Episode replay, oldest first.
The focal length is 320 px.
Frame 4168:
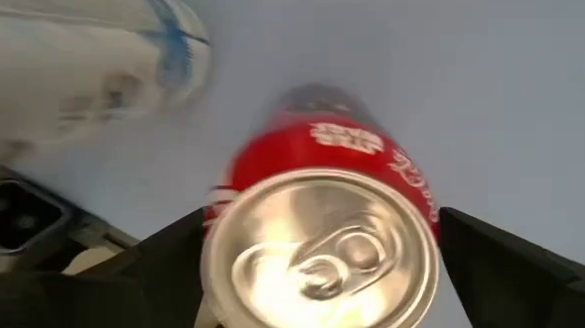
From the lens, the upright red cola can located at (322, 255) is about 7 cm away.
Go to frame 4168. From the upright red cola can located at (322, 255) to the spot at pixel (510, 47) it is 15 cm.
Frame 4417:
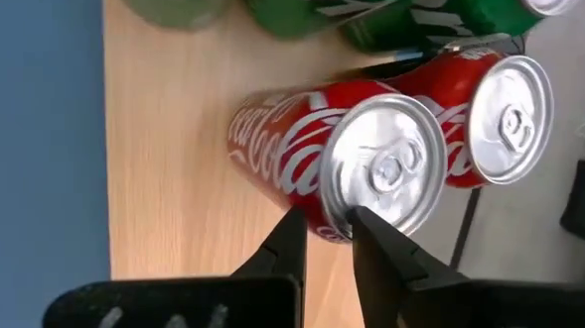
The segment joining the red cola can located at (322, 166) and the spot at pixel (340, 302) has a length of 20 cm.
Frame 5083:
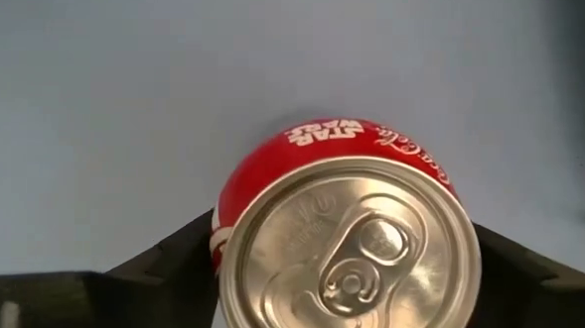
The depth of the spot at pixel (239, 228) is 7 cm.
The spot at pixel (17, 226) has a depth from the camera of 18 cm.
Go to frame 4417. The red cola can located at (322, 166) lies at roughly 10 cm from the camera.
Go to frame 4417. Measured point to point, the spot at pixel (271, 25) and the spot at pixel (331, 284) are 19 cm apart.
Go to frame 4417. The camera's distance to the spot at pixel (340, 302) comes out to 26 cm.
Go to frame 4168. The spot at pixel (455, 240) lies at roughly 9 cm from the camera.
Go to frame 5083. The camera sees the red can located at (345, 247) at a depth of 7 cm.
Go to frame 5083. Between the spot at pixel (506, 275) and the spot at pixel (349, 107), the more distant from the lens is the spot at pixel (349, 107).
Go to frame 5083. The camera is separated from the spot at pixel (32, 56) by 16 cm.
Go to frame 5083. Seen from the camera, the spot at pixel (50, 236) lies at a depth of 18 cm.
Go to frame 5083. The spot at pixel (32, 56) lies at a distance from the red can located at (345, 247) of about 19 cm.
